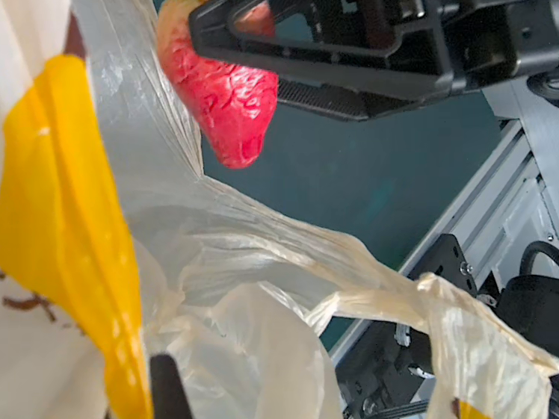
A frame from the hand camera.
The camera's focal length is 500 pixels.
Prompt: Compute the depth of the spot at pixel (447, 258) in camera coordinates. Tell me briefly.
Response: It's 0.548 m away.

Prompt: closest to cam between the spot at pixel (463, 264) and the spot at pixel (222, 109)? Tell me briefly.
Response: The spot at pixel (222, 109) is in front.

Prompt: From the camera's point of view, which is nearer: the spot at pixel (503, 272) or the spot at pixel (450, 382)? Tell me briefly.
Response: The spot at pixel (450, 382) is closer.

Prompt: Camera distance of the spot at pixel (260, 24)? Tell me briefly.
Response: Maybe 0.199 m.

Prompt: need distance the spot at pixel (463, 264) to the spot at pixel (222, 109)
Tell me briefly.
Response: 0.407 m or so.

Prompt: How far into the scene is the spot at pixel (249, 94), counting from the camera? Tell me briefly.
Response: That's 0.220 m.

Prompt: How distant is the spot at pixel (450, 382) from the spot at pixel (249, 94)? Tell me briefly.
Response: About 0.121 m.

